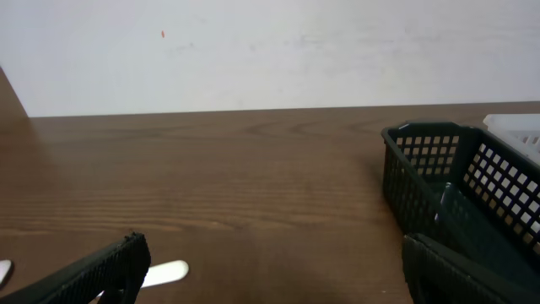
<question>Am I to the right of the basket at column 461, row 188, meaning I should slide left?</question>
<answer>no</answer>
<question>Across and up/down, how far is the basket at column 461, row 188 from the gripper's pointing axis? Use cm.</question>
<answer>24.9 cm to the right, 12.7 cm down</answer>
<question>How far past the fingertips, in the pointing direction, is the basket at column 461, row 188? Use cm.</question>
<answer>around 22.8 cm</answer>
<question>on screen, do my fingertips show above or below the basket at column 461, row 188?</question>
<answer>below</answer>
